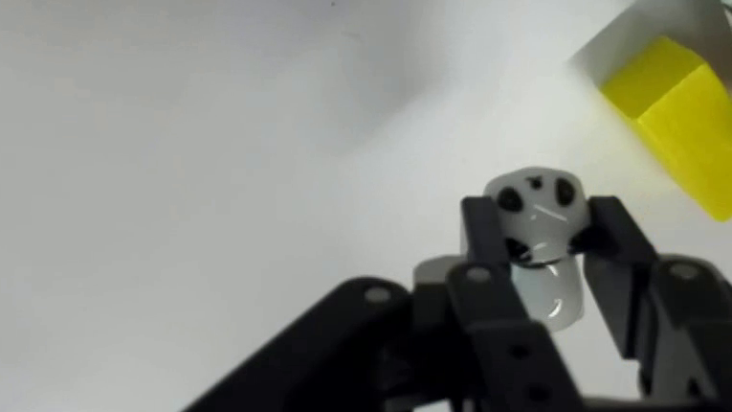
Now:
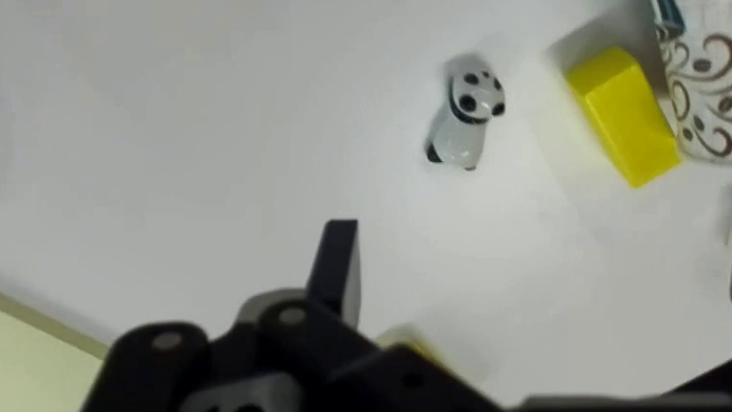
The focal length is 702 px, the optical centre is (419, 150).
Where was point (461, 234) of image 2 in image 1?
hidden
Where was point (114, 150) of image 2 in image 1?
[22, 300]
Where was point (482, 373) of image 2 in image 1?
out of view
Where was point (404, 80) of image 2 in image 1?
[386, 138]
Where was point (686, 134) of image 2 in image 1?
out of view
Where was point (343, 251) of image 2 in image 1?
on the gripper
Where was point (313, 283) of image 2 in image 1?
on the gripper
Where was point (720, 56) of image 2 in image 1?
out of view
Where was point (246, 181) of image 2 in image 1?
[206, 302]
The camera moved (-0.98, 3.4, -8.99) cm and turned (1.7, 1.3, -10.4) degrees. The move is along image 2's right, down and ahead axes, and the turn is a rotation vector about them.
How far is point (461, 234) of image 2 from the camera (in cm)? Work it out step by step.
Match in image 1: hidden, so can't triangulate
Depth by eye ≈ 38.3 cm
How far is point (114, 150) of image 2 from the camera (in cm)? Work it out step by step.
Match in image 1: (22, 300)
Lens distortion: small
Corrected for the turn = (22, 300) rotated by (-1.7, -1.3, 10.4) degrees = (-24, 247)
Parallax in x = -24 − 114 = -138 px
Pixels from centre = -24 − 419 = -443 px
Depth = (focal length × move right − pixels from centre × move ahead) ÷ parallax = (702 × (-0.98) − (-443) × (-8.99)) ÷ (-138) = (-687.96 − 3982.57) ÷ (-138) = -4670.53 ÷ (-138) = 33.8 cm
